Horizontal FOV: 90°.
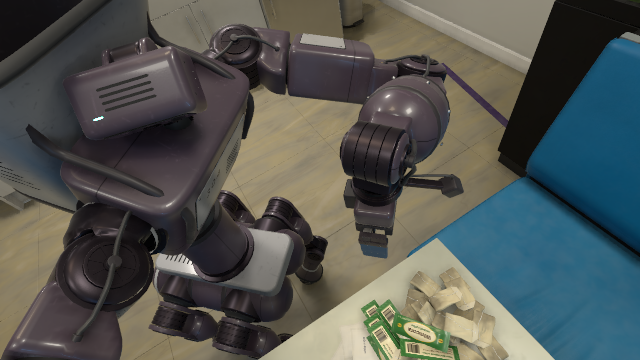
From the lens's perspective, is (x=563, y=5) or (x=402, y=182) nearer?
(x=402, y=182)

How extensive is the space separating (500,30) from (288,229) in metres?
1.967

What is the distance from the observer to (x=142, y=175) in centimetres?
44.1

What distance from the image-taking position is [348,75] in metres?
0.633

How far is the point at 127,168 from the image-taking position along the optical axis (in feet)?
1.443

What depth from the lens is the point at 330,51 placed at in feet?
2.020

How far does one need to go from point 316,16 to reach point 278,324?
200.4 centimetres

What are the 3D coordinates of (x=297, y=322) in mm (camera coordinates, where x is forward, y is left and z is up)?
(1413, 99, -625)

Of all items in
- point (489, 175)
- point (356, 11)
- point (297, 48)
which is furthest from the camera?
point (356, 11)

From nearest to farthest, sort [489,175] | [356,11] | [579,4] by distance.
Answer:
[579,4] < [489,175] < [356,11]

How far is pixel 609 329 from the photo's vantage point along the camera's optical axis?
2.869ft

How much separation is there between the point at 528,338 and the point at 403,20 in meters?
2.684

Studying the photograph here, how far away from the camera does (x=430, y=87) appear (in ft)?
1.493

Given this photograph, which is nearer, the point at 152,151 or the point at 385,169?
the point at 385,169

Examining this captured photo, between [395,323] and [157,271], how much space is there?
79.2 cm

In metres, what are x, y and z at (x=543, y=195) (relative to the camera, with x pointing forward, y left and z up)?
(1.147, -0.795, -0.055)

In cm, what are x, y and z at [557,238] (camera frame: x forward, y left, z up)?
(104.2, -76.8, -18.9)

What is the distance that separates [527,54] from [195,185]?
2270mm

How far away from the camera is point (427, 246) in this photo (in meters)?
0.737

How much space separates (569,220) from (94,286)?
1297 mm

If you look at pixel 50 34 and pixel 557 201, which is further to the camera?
pixel 557 201

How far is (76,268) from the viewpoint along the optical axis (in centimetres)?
37.1

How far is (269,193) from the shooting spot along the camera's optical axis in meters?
1.867
